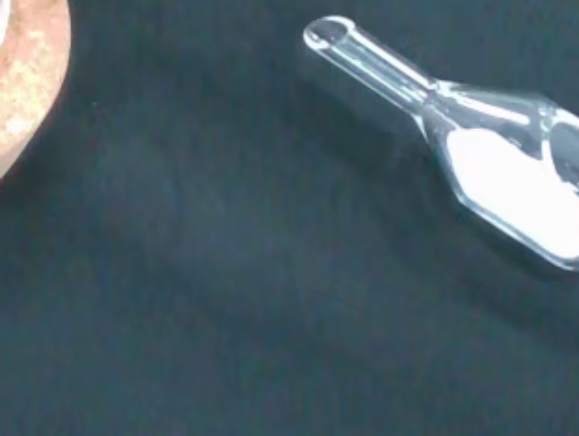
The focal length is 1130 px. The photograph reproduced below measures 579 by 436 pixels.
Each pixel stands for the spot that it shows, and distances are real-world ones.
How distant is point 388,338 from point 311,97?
6.7cm

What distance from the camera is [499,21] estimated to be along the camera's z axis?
0.344 metres

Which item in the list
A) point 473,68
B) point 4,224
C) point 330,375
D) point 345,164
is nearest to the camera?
point 4,224

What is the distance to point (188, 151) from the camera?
0.281 metres

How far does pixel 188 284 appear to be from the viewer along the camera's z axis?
0.269m

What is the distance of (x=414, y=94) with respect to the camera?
0.300m

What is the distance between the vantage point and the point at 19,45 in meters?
0.235

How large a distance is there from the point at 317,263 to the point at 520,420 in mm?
69

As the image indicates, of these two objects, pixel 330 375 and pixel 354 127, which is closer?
pixel 330 375

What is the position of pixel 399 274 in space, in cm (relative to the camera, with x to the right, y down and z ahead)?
(2.9, 1.5, 29.8)

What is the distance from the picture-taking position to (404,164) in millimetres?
311

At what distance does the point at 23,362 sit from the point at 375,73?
0.118 meters

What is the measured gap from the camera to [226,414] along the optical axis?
0.263m

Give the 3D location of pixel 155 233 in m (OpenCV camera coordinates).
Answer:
(-0.032, 0.004, 0.270)

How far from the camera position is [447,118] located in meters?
0.303

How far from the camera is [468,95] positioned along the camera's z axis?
302mm

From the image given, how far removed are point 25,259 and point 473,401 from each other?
0.122m

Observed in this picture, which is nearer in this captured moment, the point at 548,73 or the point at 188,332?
the point at 188,332

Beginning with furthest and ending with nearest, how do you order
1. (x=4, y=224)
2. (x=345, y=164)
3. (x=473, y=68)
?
(x=473, y=68) > (x=345, y=164) > (x=4, y=224)

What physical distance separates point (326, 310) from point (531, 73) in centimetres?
10.8

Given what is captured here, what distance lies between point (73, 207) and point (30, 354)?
3.7cm

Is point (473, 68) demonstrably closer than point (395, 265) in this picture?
No

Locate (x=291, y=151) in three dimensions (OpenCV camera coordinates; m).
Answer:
(0.000, -0.017, 0.295)
